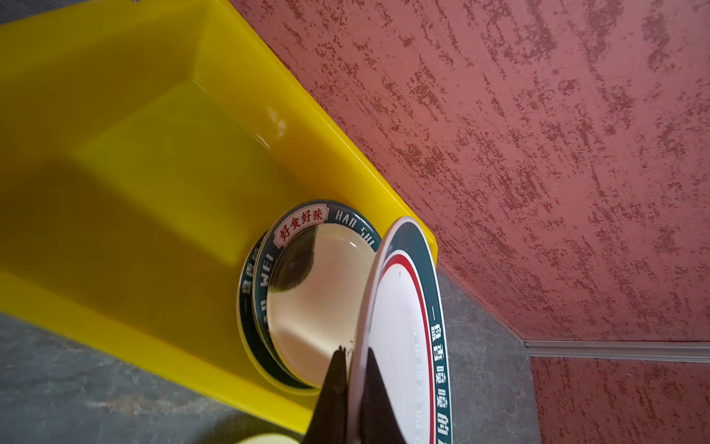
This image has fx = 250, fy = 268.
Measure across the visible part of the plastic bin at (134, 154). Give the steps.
True span ≈ 24.9 cm
Edges: (128, 362), (261, 39)
Span in pixels = √((261 - 128)² + (362 - 39)²) = 349 px
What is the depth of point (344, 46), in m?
0.285
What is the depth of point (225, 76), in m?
0.261
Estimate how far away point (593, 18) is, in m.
0.215
